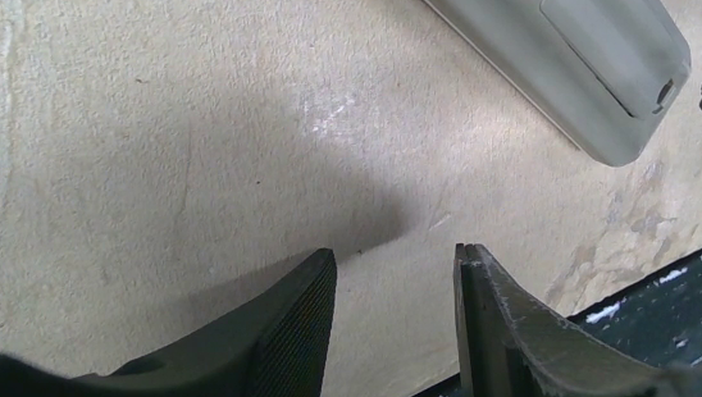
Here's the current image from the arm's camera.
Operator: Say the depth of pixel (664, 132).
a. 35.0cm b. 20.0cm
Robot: b
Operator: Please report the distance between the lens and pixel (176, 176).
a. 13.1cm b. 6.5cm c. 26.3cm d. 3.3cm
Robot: a
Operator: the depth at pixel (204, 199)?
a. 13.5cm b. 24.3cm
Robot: a
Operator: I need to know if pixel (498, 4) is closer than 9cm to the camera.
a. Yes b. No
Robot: b
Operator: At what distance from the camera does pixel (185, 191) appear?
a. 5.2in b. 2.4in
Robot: a
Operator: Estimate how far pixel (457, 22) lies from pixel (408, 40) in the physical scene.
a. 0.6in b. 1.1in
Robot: a
